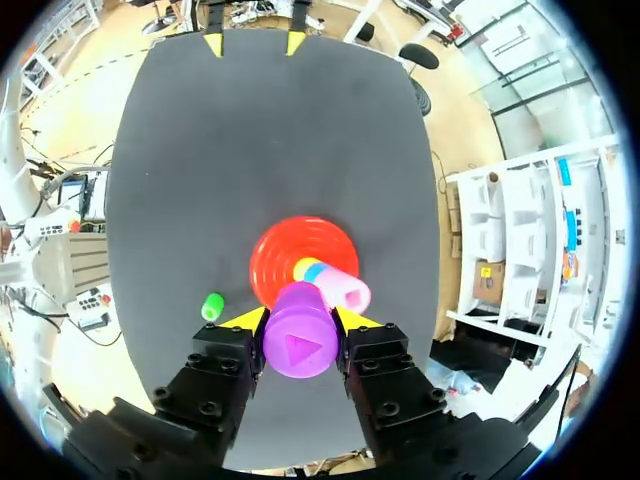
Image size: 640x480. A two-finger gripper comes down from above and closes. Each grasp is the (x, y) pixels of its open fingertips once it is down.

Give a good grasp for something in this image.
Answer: [[200, 296], [228, 313]]

